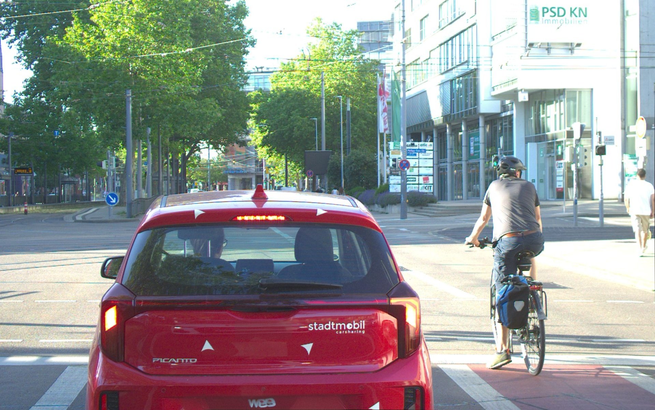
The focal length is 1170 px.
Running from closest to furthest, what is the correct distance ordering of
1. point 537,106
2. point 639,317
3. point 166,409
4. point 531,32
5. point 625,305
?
point 166,409 → point 639,317 → point 625,305 → point 531,32 → point 537,106

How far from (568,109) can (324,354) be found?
6538 centimetres

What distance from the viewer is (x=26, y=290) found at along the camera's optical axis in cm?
1699

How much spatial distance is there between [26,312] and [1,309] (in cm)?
54

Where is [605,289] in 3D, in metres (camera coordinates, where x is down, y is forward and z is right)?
(1.36, 18.16, 4.36)

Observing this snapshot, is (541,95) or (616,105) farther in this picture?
(541,95)

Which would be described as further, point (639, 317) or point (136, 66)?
point (136, 66)

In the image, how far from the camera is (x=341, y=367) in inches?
202

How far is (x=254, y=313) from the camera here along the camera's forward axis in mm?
5112

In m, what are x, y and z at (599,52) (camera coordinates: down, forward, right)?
(-8.38, 66.63, 15.62)

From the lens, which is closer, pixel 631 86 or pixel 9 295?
pixel 9 295

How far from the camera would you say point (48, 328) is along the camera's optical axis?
12387 millimetres

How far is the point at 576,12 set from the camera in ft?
217

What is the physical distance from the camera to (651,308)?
15.3 meters

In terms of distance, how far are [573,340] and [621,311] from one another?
127 inches

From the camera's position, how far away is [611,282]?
63.9 ft

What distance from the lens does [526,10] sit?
66611 mm

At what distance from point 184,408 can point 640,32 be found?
6239 cm

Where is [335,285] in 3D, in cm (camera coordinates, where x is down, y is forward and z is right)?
(37, 522, 5)

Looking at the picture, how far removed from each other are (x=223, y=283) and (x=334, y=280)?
500 millimetres

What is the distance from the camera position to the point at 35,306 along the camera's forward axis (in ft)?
48.7

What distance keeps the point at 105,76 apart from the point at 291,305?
59.8 m

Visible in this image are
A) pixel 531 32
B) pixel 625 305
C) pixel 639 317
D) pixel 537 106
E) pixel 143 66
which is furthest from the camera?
pixel 537 106
